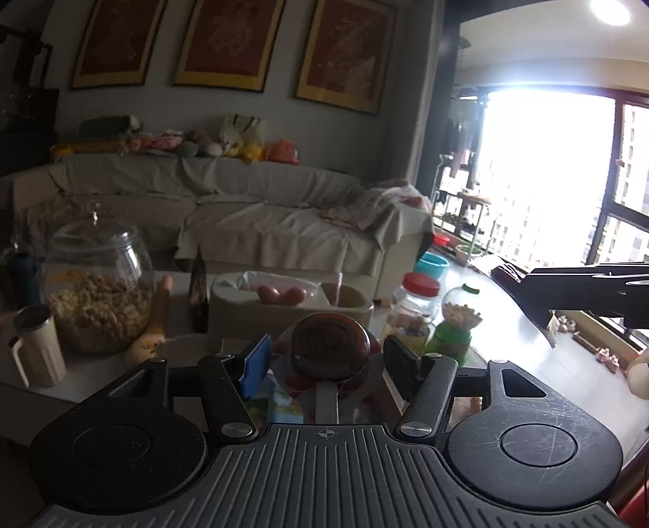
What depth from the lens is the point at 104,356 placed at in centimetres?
49.0

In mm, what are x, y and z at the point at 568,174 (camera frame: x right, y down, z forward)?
(2394, -945, 2169)

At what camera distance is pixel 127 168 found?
64.15 inches

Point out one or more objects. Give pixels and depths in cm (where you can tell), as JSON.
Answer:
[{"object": "round lollipop", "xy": [331, 344]}, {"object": "cream mug", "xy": [36, 351]}, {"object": "red-lidded plastic jar", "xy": [416, 302], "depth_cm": 46.4}, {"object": "green-based candy dispenser", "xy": [457, 331], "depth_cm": 50.2}]

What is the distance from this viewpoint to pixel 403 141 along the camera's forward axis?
6.683ft

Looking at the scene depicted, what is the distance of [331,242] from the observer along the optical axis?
1586 mm

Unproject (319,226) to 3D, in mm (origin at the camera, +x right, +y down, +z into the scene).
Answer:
(-31, -244, 1662)

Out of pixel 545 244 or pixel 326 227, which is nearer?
pixel 326 227

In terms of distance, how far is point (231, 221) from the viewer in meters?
1.478

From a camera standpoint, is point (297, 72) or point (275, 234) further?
point (297, 72)

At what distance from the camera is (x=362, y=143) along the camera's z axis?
2273 millimetres

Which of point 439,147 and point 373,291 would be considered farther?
point 439,147

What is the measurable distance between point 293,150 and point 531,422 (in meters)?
2.213

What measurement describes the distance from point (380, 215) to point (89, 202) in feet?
5.568

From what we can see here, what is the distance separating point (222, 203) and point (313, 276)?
0.713 meters

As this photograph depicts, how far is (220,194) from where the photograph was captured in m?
1.869

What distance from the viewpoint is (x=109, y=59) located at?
141.4 cm

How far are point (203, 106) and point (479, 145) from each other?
272.8 cm
